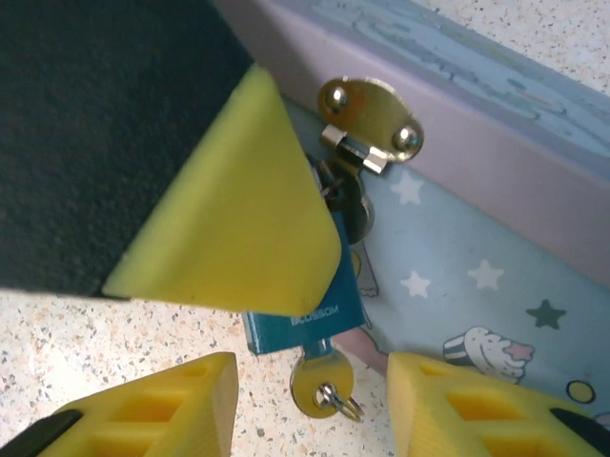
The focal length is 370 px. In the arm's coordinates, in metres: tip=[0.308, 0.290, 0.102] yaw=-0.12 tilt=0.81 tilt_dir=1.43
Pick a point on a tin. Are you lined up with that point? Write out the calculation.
Tin: at (496, 238)
Where the gripper would land, going straight down: (312, 370)
Error right in the image ≈ 0.036 m
Error up in the image ≈ 0.025 m
Image right, in the arm's axes = (cos(yaw), sin(yaw)) = (cos(-0.12), sin(-0.12)) = (0.993, -0.120)
Image up, in the arm's axes = (-sin(yaw), cos(yaw)) = (0.120, 0.993)
Move = error right · image right + error up · image up = 0.036 · (0.993, -0.120) + 0.025 · (0.120, 0.993) = (0.039, 0.021) m
Target = tip + move = (0.308, 0.290) + (0.039, 0.021) = (0.347, 0.311) m
Distance to move = √(0.039² + 0.021²) = 0.044 m
Lined up (within 0.02 m)? 0.044 ≥ 0.02, so no
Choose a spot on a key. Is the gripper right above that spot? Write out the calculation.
Key: at (320, 388)
Where the gripper would land, going straight down: (312, 370)
Error right in the image ≈ 0.001 m
Error up in the image ≈ -0.004 m
Image right, in the arm's axes = (cos(yaw), sin(yaw)) = (cos(-0.12), sin(-0.12)) = (0.993, -0.120)
Image up, in the arm's axes = (-sin(yaw), cos(yaw)) = (0.120, 0.993)
Move = error right · image right + error up · image up = 0.001 · (0.993, -0.120) + (-0.004) · (0.120, 0.993) = (0.001, -0.004) m
Target = tip + move = (0.308, 0.290) + (0.001, -0.004) = (0.309, 0.286) m
Distance to move = √(0.001² + (-0.004)²) = 0.004 m
Lined up (within 0.02 m)? 0.004 < 0.02, so yes
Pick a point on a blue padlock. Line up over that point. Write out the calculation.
Blue padlock: at (303, 319)
Where the gripper would land, going straight down: (312, 370)
Error right in the image ≈ -0.002 m
Error up in the image ≈ 0.009 m
Image right, in the arm's axes = (cos(yaw), sin(yaw)) = (cos(-0.12), sin(-0.12)) = (0.993, -0.120)
Image up, in the arm's axes = (-sin(yaw), cos(yaw)) = (0.120, 0.993)
Move = error right · image right + error up · image up = -0.002 · (0.993, -0.120) + 0.009 · (0.120, 0.993) = (-0.001, 0.009) m
Target = tip + move = (0.308, 0.290) + (-0.001, 0.009) = (0.307, 0.299) m
Distance to move = √((-0.001)² + 0.009²) = 0.009 m
Already lined up (within 0.02 m)? 0.009 < 0.02, so yes
